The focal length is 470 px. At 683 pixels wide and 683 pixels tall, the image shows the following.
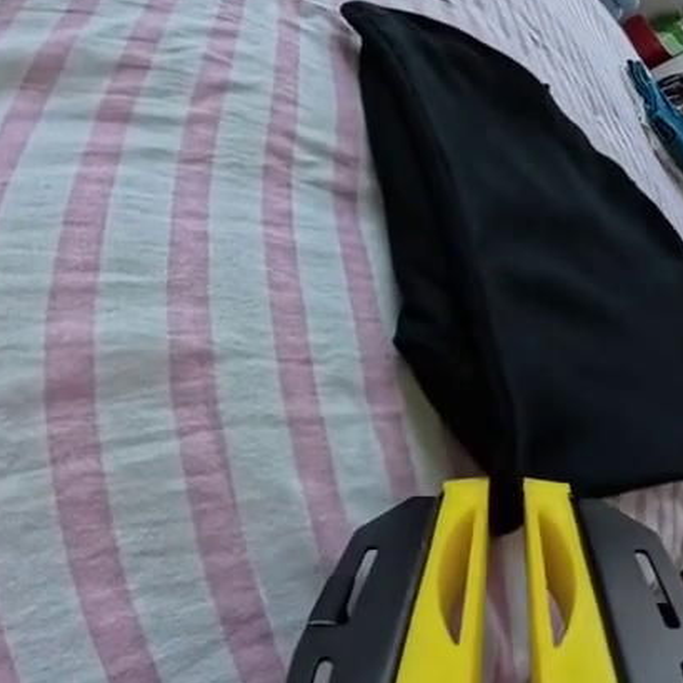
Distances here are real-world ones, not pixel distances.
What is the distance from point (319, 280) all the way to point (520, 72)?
34.7 centimetres

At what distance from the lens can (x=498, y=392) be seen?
0.695 ft

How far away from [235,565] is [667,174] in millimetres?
1231

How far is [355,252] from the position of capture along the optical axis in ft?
0.88

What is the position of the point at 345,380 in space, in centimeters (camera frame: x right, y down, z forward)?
(0.2, 1.8, 22.3)

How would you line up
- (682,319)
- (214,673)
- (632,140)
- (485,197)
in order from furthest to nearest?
1. (632,140)
2. (682,319)
3. (485,197)
4. (214,673)

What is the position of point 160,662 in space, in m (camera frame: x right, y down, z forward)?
(-0.070, 0.100, 0.133)

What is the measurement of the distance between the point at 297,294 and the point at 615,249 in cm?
40.8

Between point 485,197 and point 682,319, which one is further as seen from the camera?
point 682,319

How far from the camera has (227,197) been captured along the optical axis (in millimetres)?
235

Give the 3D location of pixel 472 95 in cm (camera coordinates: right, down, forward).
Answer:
(9.6, -21.7, 38.1)

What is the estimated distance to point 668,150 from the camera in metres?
0.95

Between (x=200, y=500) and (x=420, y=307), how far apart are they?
14.0 cm

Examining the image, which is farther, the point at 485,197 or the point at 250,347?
the point at 485,197

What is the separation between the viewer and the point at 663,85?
6.213ft

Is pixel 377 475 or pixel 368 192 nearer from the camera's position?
pixel 377 475

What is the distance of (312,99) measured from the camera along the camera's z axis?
30.0 centimetres

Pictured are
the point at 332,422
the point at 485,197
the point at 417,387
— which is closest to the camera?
the point at 332,422

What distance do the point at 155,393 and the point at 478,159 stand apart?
0.938ft

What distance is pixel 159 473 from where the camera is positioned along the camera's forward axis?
16.1 centimetres

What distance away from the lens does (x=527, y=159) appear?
1.319ft

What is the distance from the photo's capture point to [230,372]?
0.19 metres

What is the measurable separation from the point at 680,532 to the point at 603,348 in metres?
0.21
